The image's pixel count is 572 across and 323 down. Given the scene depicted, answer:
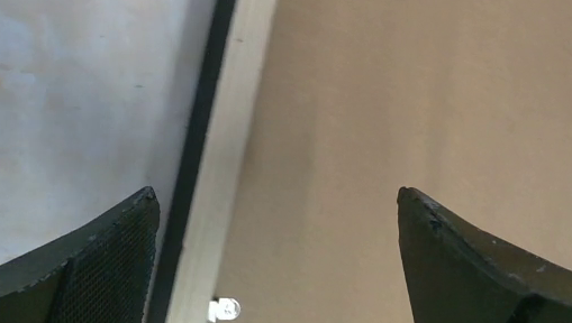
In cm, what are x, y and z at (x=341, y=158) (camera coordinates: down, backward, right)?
(-0.1, -21.6, 2.4)

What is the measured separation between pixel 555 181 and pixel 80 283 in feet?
0.979

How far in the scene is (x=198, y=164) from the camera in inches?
7.21

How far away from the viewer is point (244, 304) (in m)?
0.200

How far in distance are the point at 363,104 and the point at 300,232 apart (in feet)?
0.208

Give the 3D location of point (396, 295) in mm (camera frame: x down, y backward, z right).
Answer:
(66, -244, 54)

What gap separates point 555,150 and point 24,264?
0.995 feet

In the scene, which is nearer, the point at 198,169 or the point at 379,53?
the point at 198,169

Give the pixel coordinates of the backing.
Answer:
(457, 60)

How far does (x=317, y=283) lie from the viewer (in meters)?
0.218

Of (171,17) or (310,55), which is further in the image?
(310,55)

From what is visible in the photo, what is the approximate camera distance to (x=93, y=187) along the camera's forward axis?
0.545ft

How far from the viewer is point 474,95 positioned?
0.256 m

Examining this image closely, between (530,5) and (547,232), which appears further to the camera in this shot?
(547,232)

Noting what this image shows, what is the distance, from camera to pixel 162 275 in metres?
0.183

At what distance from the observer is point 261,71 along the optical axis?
190 millimetres

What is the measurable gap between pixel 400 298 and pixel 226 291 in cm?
9.7

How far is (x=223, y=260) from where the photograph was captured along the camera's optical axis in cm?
19.2
